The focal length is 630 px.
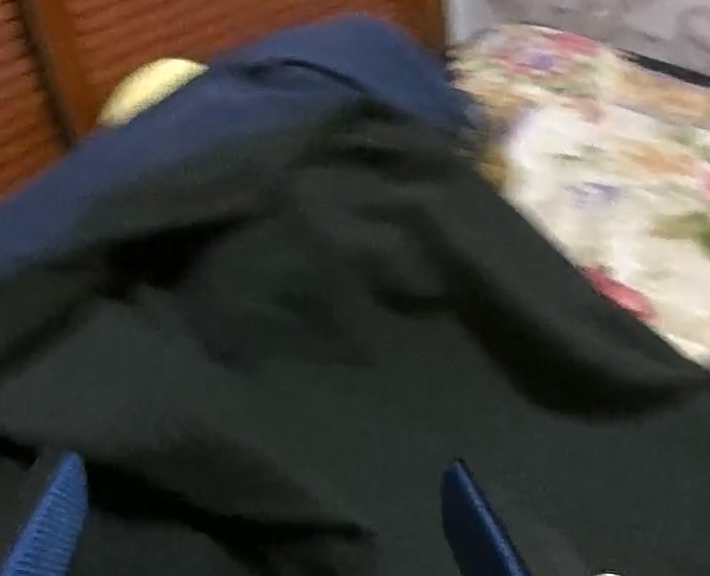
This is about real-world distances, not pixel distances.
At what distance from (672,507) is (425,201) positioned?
138 millimetres

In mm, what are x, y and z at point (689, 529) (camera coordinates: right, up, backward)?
(117, -80, -184)

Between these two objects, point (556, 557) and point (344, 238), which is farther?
point (344, 238)

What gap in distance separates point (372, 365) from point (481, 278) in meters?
0.05

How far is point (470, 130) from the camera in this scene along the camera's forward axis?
0.23 m

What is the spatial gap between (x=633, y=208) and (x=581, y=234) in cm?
11.0

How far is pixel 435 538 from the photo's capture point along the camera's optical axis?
176mm

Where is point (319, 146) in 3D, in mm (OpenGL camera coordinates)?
(-11, 46, -204)

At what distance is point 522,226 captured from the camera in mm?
213

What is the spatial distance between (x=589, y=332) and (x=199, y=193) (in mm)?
135

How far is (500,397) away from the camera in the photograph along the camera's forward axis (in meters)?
0.20

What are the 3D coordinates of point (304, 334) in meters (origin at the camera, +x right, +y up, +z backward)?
(-0.015, -0.014, -0.195)

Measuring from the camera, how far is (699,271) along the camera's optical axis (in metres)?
0.69

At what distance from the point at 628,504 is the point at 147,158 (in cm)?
22.3

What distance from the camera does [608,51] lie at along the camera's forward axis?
3.837 feet

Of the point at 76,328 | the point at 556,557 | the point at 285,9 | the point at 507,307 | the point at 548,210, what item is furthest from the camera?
the point at 285,9

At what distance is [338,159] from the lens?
0.21 m

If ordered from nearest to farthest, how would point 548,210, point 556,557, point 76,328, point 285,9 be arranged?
point 556,557 → point 76,328 → point 548,210 → point 285,9

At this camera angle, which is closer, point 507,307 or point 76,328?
point 76,328

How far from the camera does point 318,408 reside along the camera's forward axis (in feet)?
0.61

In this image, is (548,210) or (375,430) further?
(548,210)

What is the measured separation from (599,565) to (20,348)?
0.637ft

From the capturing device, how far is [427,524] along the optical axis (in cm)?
17.7
